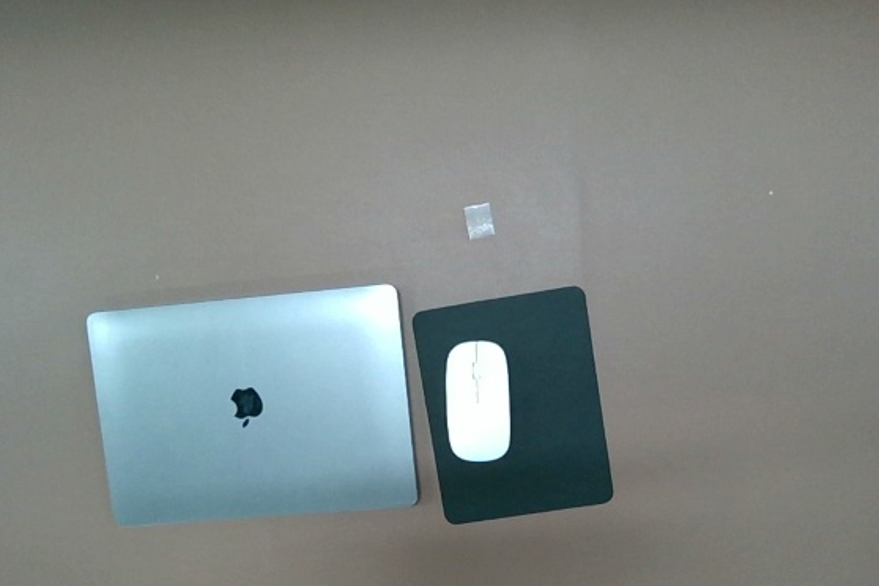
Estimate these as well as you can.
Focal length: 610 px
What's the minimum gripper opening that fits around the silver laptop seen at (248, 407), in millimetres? 208 millimetres
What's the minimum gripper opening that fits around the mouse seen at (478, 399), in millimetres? 58 millimetres
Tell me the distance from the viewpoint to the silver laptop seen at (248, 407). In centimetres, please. 57.8 centimetres
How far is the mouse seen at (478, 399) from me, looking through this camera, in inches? 22.3 inches
